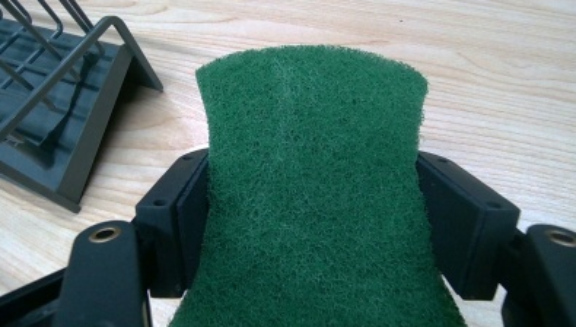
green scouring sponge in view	Yep
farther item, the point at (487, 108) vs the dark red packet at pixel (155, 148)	Not found
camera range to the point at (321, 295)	0.074 m
